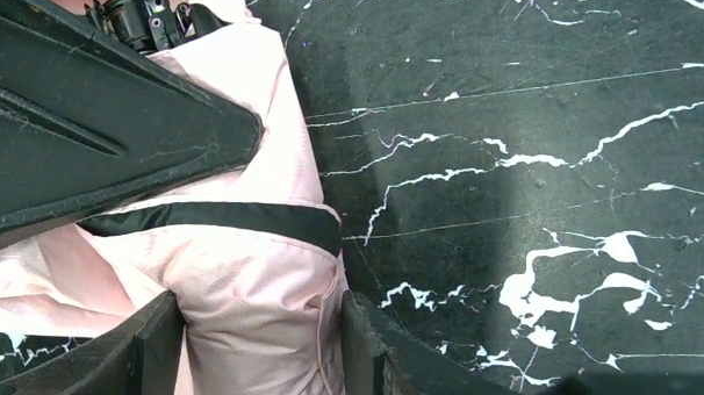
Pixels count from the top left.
The pink fabric at pixel (257, 284) sits 2.6 centimeters from the gripper's fingertips.
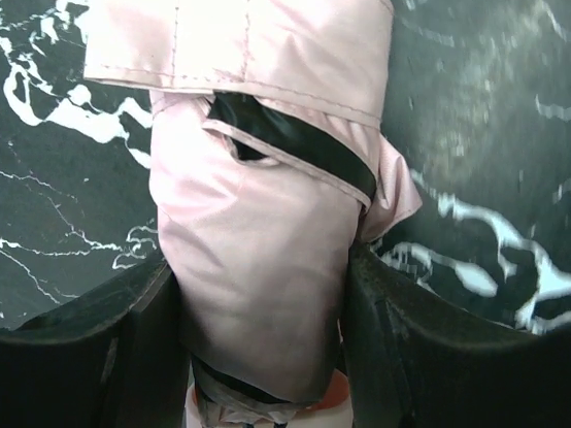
The pink cloth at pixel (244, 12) sits 8.0 centimeters from the gripper's fingertips.
